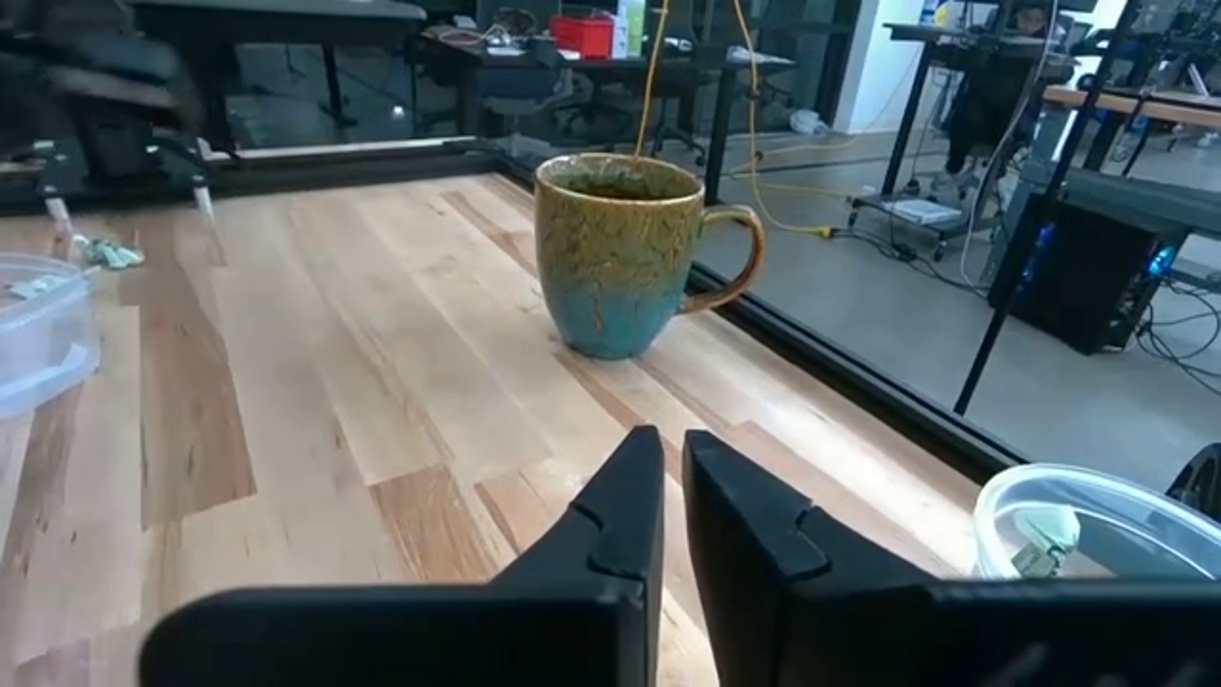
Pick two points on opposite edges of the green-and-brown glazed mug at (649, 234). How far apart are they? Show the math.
True span ≈ 12.3 cm
Endpoints: (649, 159), (649, 344)
Span in the image = 344 - 159 = 185 px
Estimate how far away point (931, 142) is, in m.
3.658
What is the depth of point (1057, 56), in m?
2.734
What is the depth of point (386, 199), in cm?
64.2
